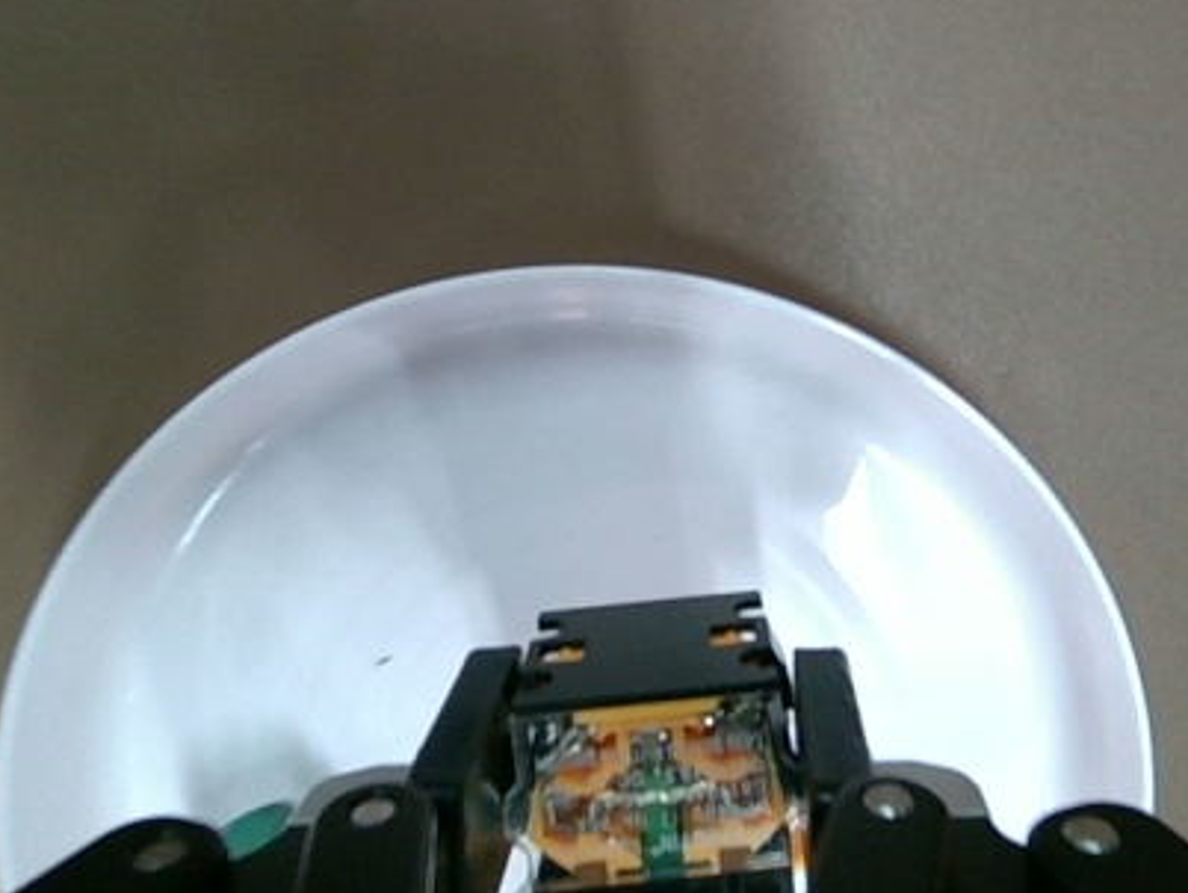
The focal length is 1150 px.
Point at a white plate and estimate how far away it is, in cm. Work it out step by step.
Pixel: (465, 456)
Edges: (42, 592), (1078, 535)
Size in the image = sqrt((1078 - 42)^2 + (592 - 535)^2) = 1038 px
Actual size ≈ 16.1 cm
Distance from the camera = focal length * actual size / size in the image = 1150 * 16.1 / 1038 = 17.8 cm
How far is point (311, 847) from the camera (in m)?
0.110
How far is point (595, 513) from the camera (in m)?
0.185
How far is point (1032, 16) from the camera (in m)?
0.184
